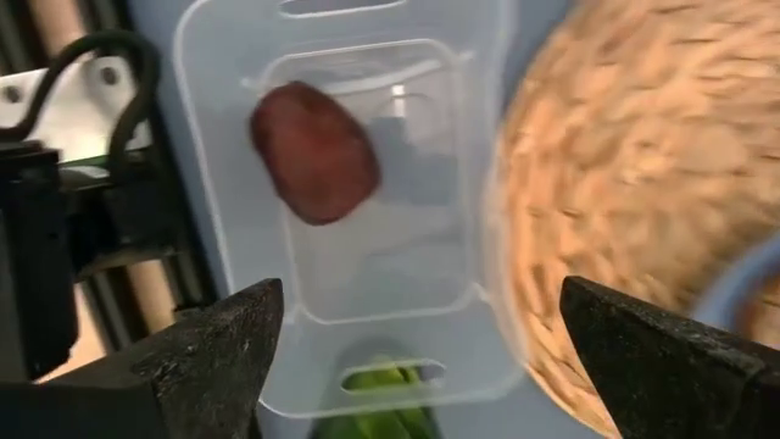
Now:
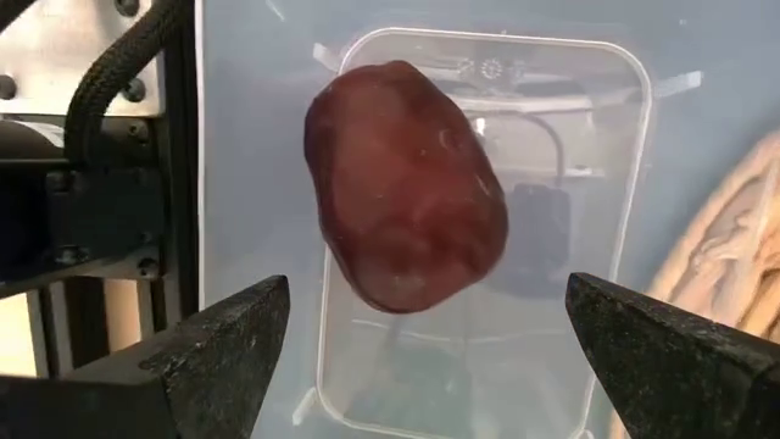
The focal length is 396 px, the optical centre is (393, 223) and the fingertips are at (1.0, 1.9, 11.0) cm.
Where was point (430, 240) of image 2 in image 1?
[335, 178]
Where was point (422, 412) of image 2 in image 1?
[365, 301]
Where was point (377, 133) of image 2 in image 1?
[291, 127]
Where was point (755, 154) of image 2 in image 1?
[516, 94]
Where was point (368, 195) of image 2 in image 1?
[295, 163]
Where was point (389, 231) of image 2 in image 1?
[311, 180]
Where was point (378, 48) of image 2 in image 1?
[283, 69]
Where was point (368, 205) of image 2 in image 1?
[296, 168]
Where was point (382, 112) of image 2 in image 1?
[292, 114]
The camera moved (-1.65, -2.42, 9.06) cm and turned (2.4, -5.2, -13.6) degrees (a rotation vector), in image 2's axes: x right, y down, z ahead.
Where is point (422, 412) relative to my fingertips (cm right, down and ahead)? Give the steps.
In image 1: (365, 301)
Lens distortion: small
Without the rotation = (365, 301) rotated by (-2.4, 5.2, 13.6) degrees = (381, 313)
Shift in y = 313 − 412 = -99 px
Pixels from centre = 313 − 223 = 90 px
Depth = (focal length × move down − pixels from centre × move ahead) ÷ shift = (396 × (-2.42) − 90 × 9.06) ÷ (-99) = (-958.32 − 815.4) ÷ (-99) = -1773.72 ÷ (-99) = 17.9 cm
Right of the camera = (x − centre x) × depth ÷ focal length = (422 − 393) × 17.9 ÷ 396 = 1.3 cm
Down from the camera = (y − centre y) × depth ÷ focal length = (412 − 223) × 17.9 ÷ 396 = 8.5 cm
From the fingertips = (right, down, depth) − fingertips = (1.3, 8.5, 17.9) − (1.0, 1.9, 11.0) = (0.3, 6.6, 6.9) cm
Between the fingers? no
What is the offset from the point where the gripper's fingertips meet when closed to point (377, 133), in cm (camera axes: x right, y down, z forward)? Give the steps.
In image 1: (291, 127)
Lens distortion: small
Without the rotation = (291, 127) rotated by (-2.4, 5.2, 13.6) degrees = (352, 129)
Shift in x = 352 − 377 = -25 px
Pixels from centre = 352 − 393 = -41 px
Depth = (focal length × move right − pixels from centre × move ahead) ÷ shift = (396 × (-1.65) − (-41) × 9.06) ÷ (-25) = (-653.4 − (-371.46)) ÷ (-25) = -281.94 ÷ (-25) = 11.3 cm
Right of the camera = (x − centre x) × depth ÷ focal length = (377 − 393) × 11.3 ÷ 396 = -0.5 cm
Down from the camera = (y − centre y) × depth ÷ focal length = (133 − 223) × 11.3 ÷ 396 = -2.6 cm
From the fingertips = (right, down, depth) − fingertips = (-0.5, -2.6, 11.3) − (1.0, 1.9, 11.0) = (-1.5, -4.5, 0.3) cm
Between the fingers? no
